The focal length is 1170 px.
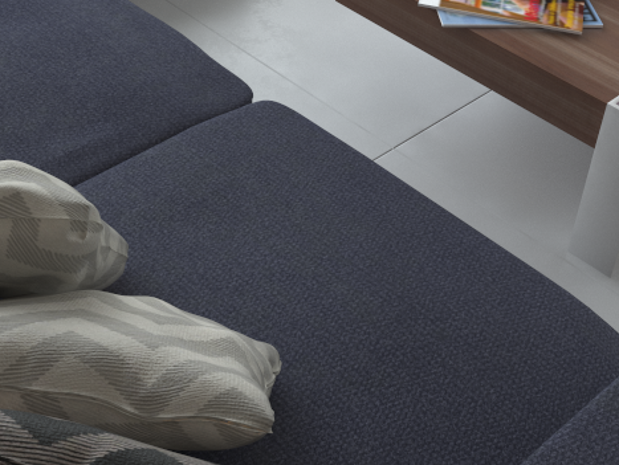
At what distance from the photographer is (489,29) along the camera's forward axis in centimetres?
220

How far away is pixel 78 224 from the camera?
1.32m

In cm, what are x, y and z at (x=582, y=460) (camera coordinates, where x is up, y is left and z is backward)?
(-23, -28, -129)

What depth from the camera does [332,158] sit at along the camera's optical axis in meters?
1.94

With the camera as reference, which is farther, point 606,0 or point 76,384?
point 606,0

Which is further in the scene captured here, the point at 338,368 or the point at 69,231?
the point at 338,368

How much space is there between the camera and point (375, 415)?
1.54 meters

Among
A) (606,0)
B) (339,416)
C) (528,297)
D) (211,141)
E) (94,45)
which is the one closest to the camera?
(339,416)

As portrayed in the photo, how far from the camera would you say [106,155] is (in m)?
1.90

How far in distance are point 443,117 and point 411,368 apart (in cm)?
106

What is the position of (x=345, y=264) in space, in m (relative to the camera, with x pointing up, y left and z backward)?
(-0.04, -0.05, -1.74)

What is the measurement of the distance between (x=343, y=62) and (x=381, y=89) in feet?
0.41

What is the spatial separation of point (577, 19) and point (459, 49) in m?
0.23

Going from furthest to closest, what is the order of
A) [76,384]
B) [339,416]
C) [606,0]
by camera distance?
[606,0]
[339,416]
[76,384]

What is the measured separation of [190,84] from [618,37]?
81cm

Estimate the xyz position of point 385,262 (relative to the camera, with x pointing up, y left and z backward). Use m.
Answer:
(-0.04, -0.11, -1.75)

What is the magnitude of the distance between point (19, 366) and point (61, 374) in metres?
0.05

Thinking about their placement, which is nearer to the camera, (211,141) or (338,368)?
(338,368)

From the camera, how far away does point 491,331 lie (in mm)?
1673

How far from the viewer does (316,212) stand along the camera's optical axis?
183cm

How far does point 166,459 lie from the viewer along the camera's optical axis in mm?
1056

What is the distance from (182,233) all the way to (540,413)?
561 millimetres

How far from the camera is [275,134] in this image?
1.98m
